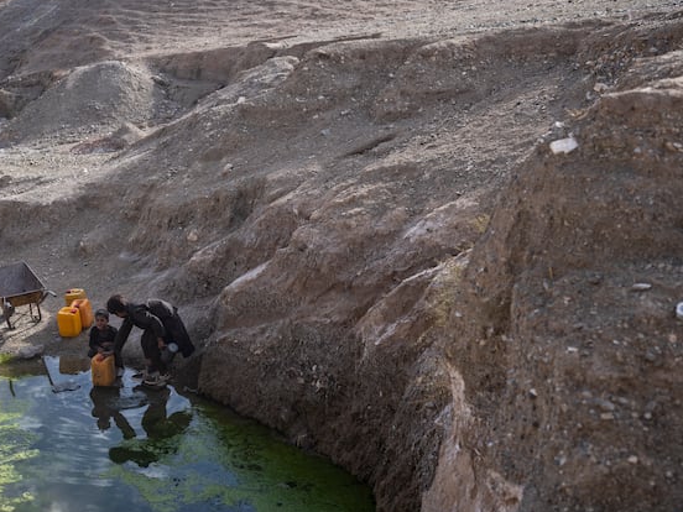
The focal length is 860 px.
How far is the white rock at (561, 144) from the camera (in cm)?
532.4
